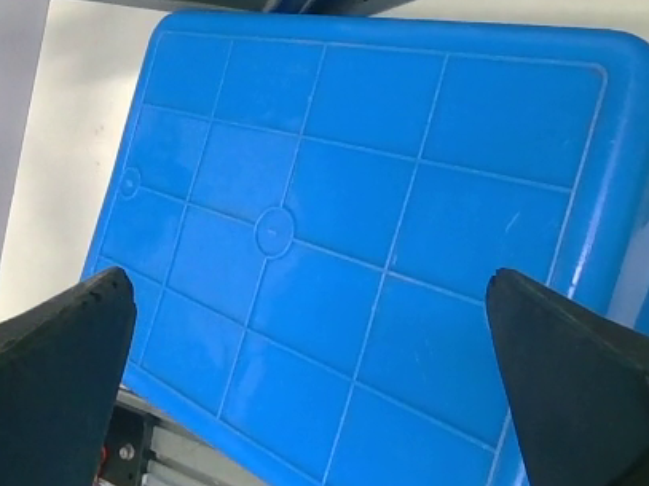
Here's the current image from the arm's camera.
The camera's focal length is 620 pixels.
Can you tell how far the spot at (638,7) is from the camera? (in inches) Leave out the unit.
14.2
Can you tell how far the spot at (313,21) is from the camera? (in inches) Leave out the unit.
13.4
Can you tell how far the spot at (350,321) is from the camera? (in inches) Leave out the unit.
11.9
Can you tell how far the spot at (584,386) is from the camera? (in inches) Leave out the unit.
3.9
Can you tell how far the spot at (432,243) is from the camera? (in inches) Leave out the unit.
11.1
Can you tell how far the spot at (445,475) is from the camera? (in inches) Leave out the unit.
10.4
